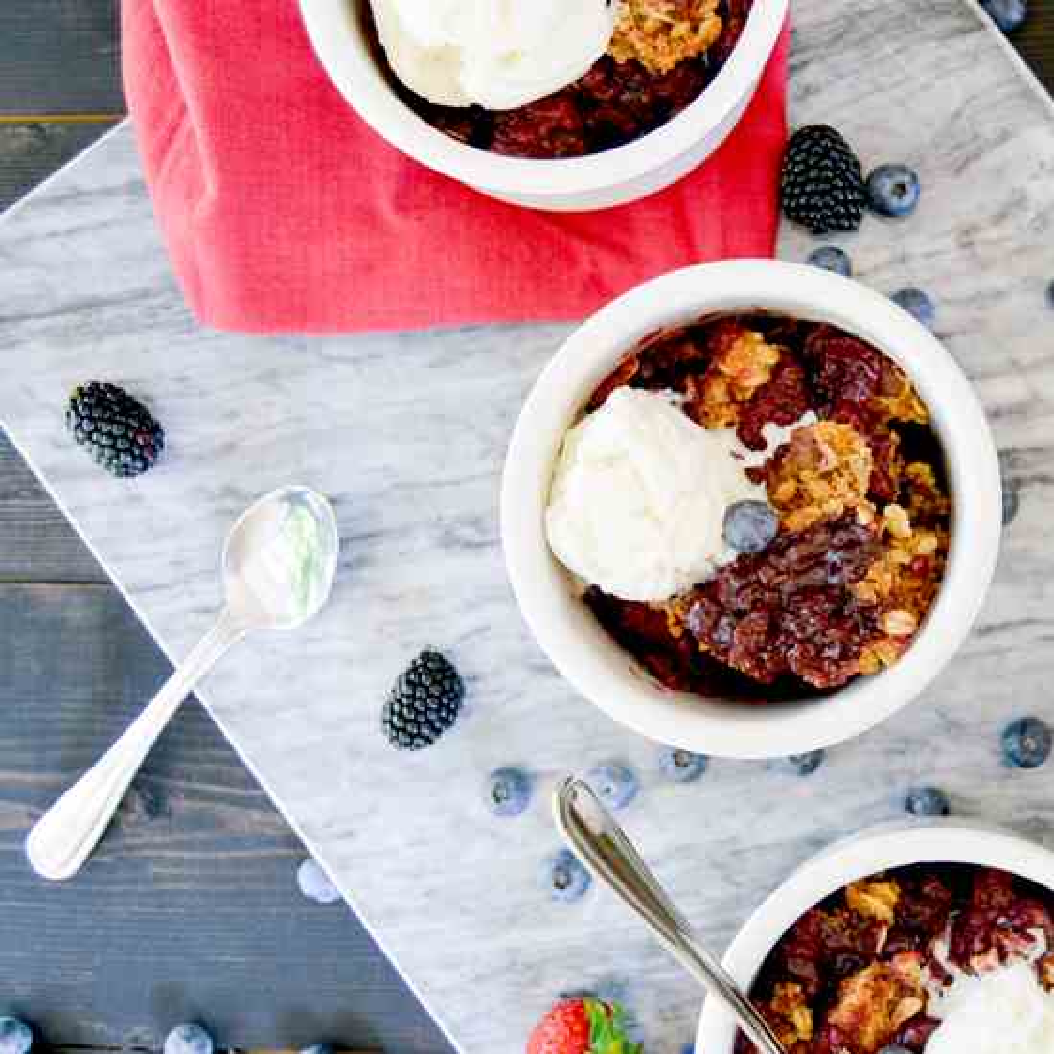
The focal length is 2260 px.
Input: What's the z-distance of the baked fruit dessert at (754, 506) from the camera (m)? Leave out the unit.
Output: 0.475
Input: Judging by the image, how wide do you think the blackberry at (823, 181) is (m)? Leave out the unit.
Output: 0.020
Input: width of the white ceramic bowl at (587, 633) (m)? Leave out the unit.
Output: 0.108
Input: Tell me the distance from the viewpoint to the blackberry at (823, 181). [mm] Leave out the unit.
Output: 538
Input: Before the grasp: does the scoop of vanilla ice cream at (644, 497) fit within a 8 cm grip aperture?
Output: Yes.
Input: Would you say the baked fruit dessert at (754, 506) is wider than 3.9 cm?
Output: Yes.
